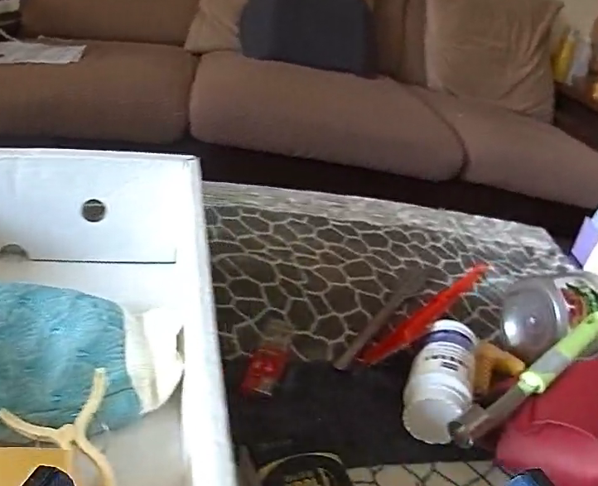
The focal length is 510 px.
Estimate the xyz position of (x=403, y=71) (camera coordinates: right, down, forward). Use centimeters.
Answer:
(33.8, -56.8, 159.0)

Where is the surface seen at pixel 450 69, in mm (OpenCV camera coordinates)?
(477, -569, 1528)

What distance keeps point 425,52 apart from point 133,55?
2.967 ft

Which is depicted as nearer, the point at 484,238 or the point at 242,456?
the point at 242,456

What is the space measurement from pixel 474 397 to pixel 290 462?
0.164 m

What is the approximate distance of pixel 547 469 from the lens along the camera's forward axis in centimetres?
28.0

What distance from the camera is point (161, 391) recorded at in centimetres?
29.2

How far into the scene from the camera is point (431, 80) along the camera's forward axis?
1560 mm

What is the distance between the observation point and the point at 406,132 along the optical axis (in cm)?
113.0

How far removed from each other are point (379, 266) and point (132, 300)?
0.252 meters

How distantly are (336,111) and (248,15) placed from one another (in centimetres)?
46.0

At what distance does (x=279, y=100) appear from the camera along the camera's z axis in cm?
107.1

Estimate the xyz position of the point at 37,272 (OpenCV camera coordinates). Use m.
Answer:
(-0.219, 0.019, 0.390)

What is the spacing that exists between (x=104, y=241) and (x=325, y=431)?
0.238m

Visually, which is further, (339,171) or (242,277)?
(339,171)

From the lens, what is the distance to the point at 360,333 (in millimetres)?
412

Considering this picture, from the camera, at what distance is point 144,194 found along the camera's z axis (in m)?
0.397

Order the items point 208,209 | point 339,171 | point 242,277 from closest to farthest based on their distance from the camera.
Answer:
1. point 242,277
2. point 208,209
3. point 339,171

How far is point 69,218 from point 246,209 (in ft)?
0.712

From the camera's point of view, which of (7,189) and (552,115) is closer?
(7,189)

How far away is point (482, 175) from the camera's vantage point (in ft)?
3.933

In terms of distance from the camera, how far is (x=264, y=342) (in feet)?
1.244

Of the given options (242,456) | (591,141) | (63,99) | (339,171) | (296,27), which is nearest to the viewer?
(242,456)
